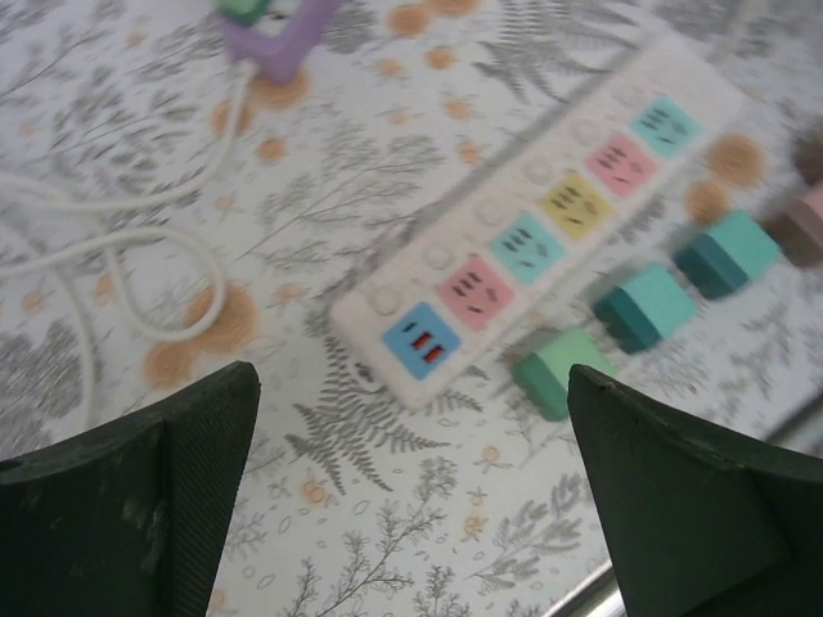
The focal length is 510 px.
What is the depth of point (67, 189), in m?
0.336
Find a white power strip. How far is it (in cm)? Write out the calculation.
Position in the image: (461, 283)
Opposite edges: (499, 168), (583, 261)
Size in pixels = √((583 − 499)² + (261 − 168)²) = 125 px
True size ≈ 7.7 cm
Depth = focal length × true size / size in pixels = 510 × 7.7 / 125 = 31.4 cm
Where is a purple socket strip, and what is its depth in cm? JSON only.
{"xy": [278, 54], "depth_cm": 33.3}
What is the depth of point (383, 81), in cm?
35.9
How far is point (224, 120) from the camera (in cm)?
35.0
